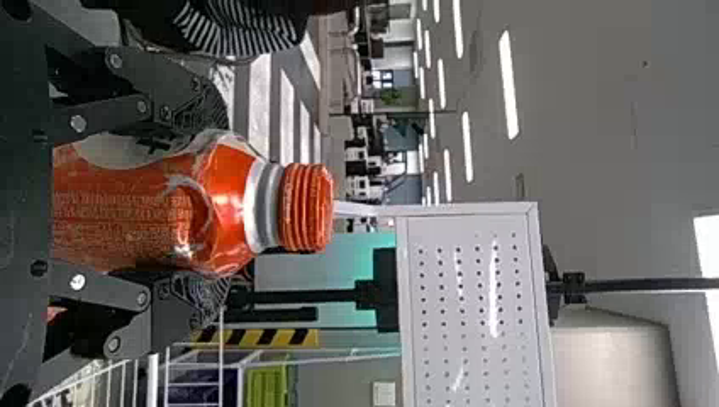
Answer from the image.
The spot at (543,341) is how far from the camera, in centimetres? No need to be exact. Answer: 47 centimetres
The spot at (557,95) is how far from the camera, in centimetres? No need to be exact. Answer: 312 centimetres
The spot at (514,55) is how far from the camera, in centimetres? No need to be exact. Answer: 407 centimetres
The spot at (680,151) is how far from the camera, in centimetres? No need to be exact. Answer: 182 centimetres
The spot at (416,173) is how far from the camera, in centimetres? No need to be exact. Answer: 837 centimetres
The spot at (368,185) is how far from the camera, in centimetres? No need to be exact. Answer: 836 centimetres
